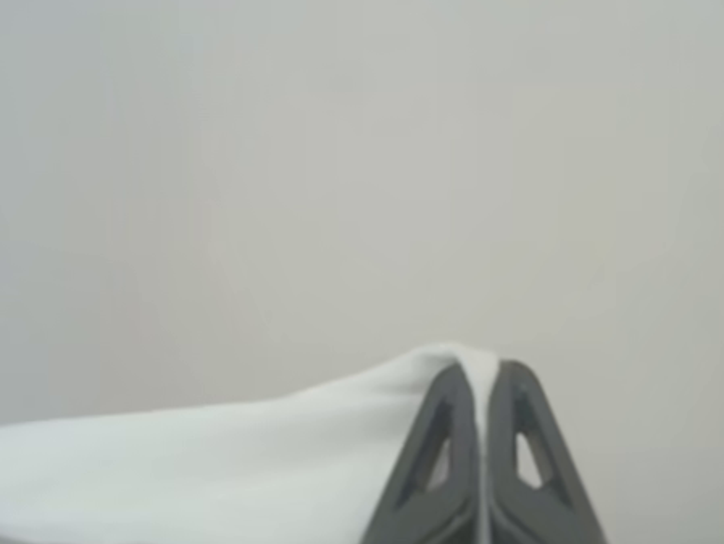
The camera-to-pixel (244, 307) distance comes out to 61.9 cm.
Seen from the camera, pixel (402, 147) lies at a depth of 59.0 cm.
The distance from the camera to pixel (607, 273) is 56.7 cm.
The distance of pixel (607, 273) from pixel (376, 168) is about 18.6 cm.
